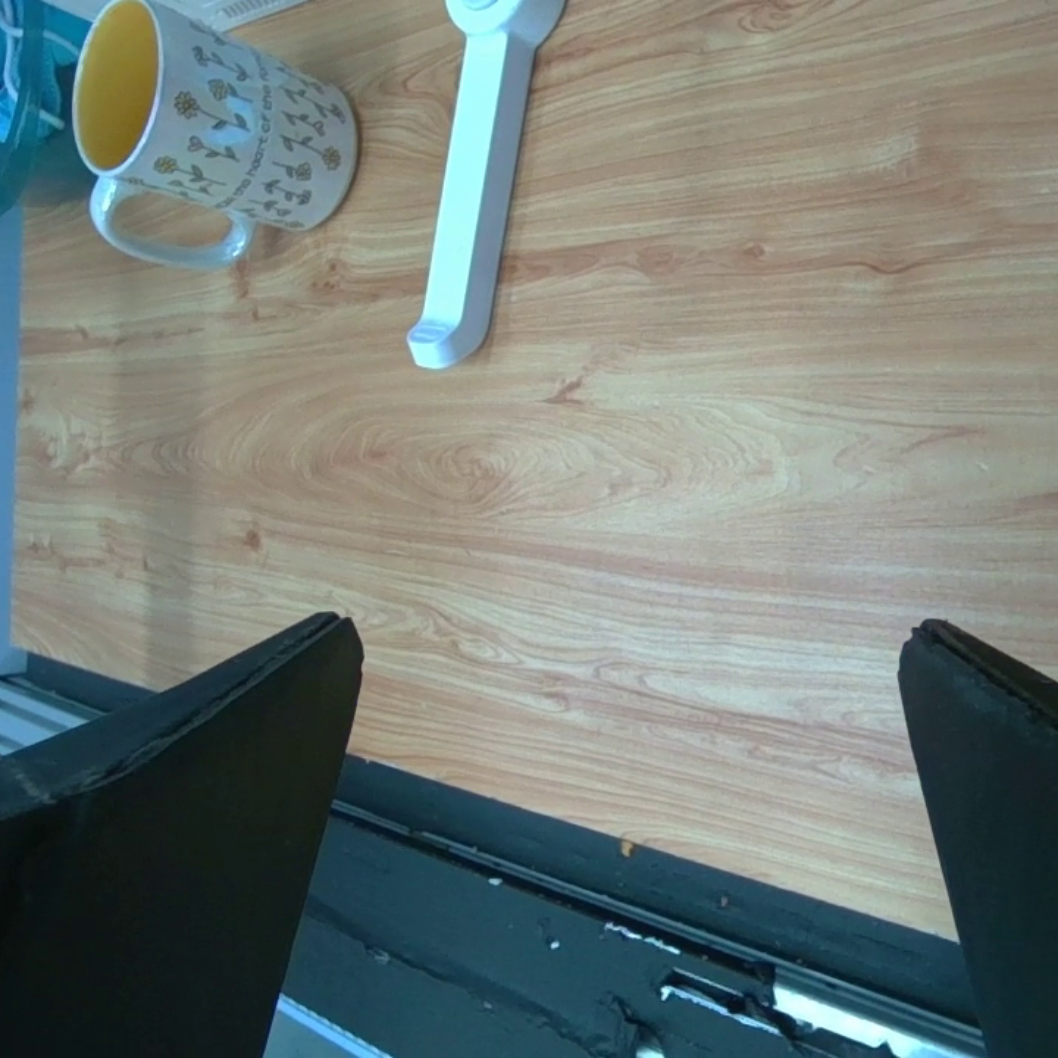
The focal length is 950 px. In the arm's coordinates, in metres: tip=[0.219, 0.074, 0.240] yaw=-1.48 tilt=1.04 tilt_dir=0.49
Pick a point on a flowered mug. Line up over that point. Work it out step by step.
Flowered mug: pixel (207, 127)
Where the gripper would land: (985, 592)
Gap right in the image: about -0.336 m
Gap up in the image: about 0.227 m
Image right, in the arm's axes = (cos(yaw), sin(yaw)) = (cos(-1.48), sin(-1.48)) = (0.091, -0.996)
Image up, in the arm's axes = (-sin(yaw), cos(yaw)) = (0.996, 0.091)
Move = gap right * image right + gap up * image up = -0.336 * (0.091, -0.996) + 0.227 * (0.996, 0.091) = (0.196, 0.355) m
Goal = tip + move = (0.219, 0.074) + (0.196, 0.355) = (0.415, 0.429) m
Length of the move = sqrt(0.196^2 + 0.355^2) = 0.406 m
Already lined up (within 0.02 m)? 0.406 >= 0.02, so no
